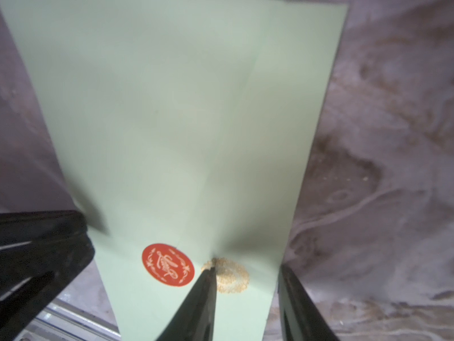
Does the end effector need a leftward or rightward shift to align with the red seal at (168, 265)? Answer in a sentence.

For alignment with the red seal at (168, 265), the direction of travel is left.

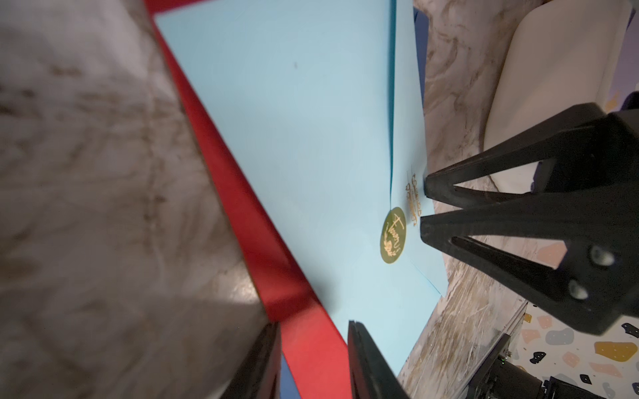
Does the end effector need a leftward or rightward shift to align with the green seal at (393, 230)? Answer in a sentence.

For alignment with the green seal at (393, 230), the direction of travel is right.

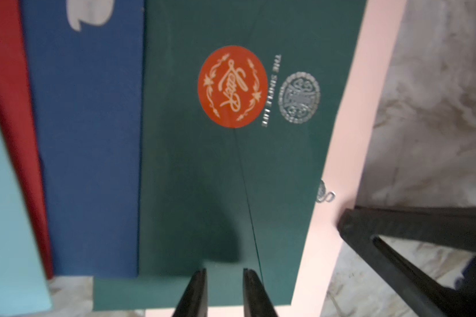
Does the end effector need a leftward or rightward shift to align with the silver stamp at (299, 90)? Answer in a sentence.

For alignment with the silver stamp at (299, 90), the direction of travel is right.

